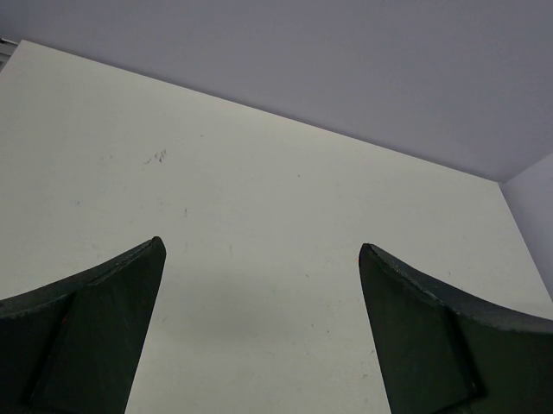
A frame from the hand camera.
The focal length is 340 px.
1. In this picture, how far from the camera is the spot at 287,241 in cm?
54.5 centimetres
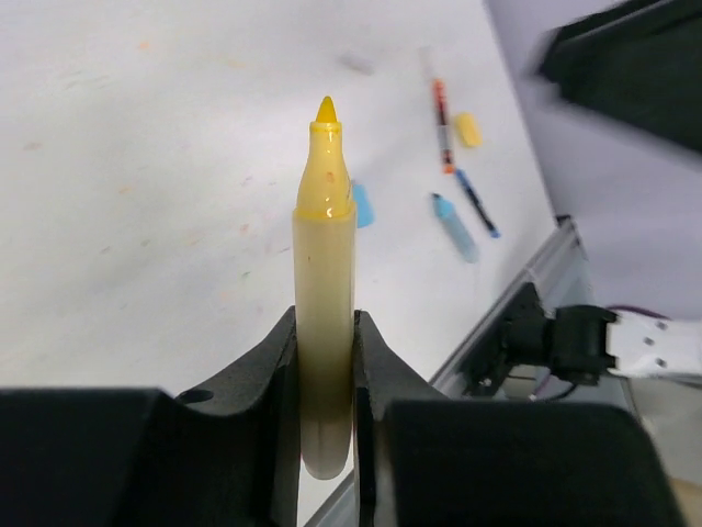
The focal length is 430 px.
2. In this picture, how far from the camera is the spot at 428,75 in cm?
51.6 centimetres
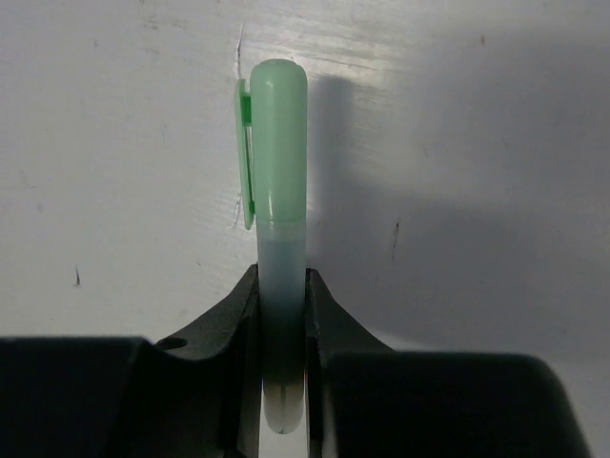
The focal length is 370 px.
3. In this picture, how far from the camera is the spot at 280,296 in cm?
10.7 centimetres
